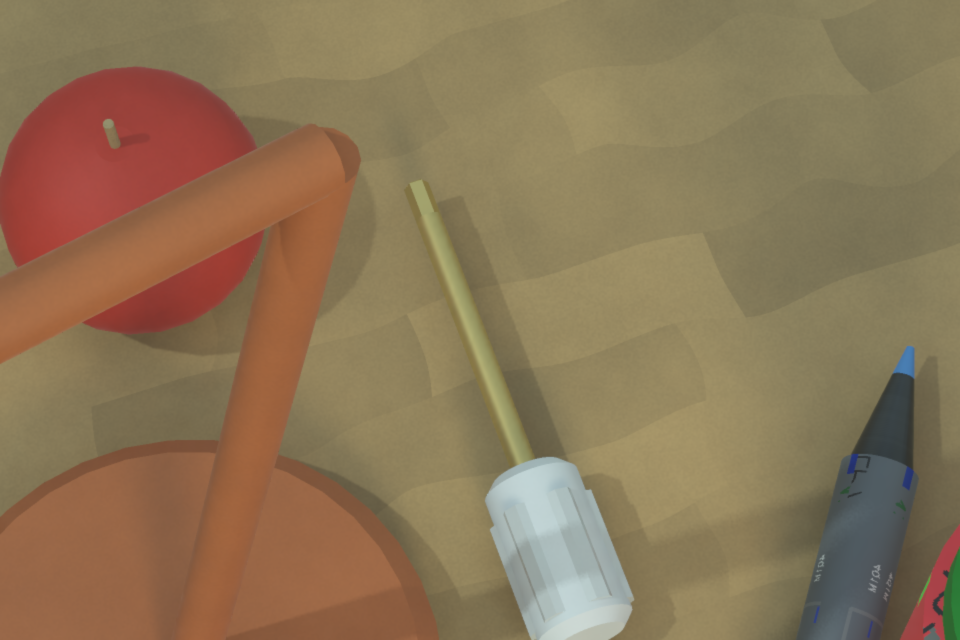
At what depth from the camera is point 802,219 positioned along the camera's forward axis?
25.36 inches

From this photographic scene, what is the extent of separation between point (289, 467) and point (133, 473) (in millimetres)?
37

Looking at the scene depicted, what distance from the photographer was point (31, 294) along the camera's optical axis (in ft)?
1.262

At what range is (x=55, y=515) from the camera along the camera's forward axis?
59.8 cm

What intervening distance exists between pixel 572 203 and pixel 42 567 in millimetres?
163

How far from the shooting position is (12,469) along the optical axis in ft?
2.042

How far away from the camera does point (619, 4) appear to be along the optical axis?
0.670 metres

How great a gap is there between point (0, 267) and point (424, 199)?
0.361 ft

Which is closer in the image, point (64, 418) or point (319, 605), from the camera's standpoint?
point (319, 605)

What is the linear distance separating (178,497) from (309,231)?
19.4 cm

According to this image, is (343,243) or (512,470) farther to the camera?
(343,243)

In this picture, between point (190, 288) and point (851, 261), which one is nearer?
point (190, 288)

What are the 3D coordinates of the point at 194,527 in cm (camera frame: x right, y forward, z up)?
(-6.7, 59.6, -4.9)

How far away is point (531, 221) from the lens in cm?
64.6

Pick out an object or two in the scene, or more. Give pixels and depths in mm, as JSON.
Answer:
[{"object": "screwdriver", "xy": [533, 493], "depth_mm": 591}]

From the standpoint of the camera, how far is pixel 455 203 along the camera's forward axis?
648mm

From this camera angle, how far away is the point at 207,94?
609 millimetres

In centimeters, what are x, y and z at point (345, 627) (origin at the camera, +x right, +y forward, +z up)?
(-3.1, 58.6, -7.1)
